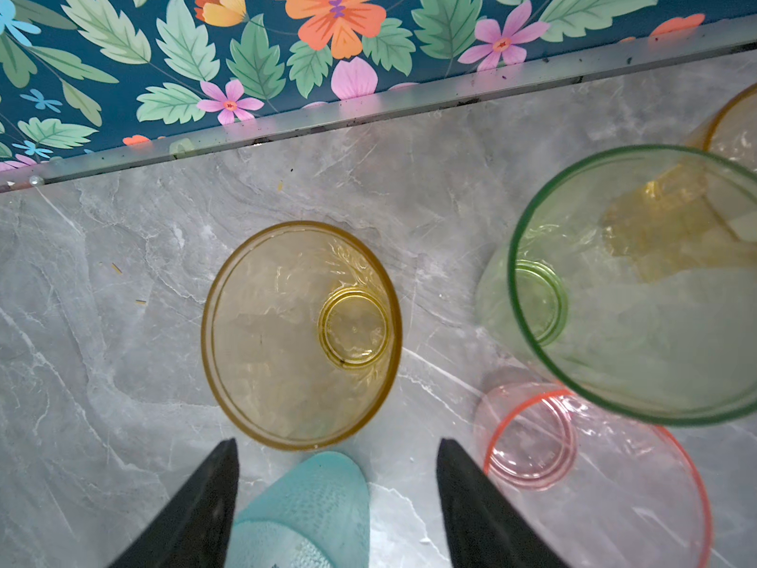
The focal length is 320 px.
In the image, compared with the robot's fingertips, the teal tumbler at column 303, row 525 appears lower.
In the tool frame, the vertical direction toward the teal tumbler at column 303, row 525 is down.
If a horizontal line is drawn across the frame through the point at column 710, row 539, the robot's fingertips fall above it.
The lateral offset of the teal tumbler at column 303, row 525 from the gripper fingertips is 13 mm left.
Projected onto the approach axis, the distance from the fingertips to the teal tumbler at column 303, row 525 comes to 19 mm.
